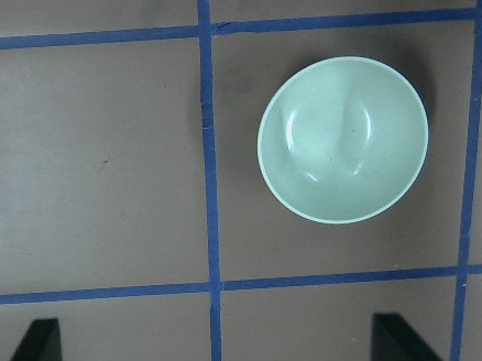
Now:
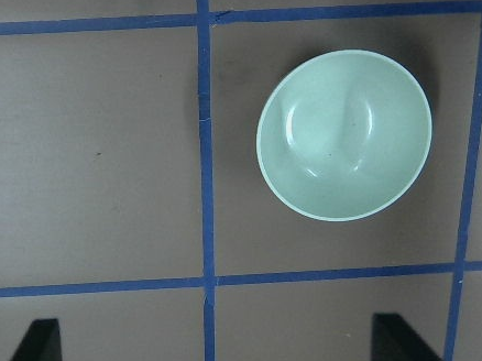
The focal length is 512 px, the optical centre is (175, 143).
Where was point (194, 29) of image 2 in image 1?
[196, 40]
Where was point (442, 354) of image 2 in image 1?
[448, 357]
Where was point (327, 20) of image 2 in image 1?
[324, 29]
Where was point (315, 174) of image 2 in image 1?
[316, 178]
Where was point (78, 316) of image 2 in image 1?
[87, 322]
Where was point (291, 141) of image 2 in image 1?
[291, 147]
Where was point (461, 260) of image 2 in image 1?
[464, 263]
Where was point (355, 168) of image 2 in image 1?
[355, 173]
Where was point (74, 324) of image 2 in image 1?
[82, 330]
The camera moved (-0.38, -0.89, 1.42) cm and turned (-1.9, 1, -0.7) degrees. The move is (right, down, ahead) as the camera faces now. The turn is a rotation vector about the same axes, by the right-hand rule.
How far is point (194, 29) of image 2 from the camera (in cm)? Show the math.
Match in image 1: (196, 40)
Lens distortion: small
Corrected for the turn = (196, 40) rotated by (1.9, -1, 0.7) degrees = (189, 22)
Shift in y = 22 - 29 = -7 px, too small to triangulate
Depth ≈ 41.9 cm
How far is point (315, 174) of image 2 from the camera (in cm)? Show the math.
Match in image 1: (316, 178)
Lens distortion: small
Corrected for the turn = (316, 178) rotated by (1.9, -1, 0.7) degrees = (306, 163)
Shift in y = 163 - 174 = -11 px
Pixels from centre = 163 - 143 = 20 px
Depth = (focal length · move down - pixels from centre · move ahead) / shift = (512 · (-0.89) - 20 · 1.42) / (-11) = (-455.68 - 28.4) / (-11) = -484.08 / (-11) = 44.0 cm
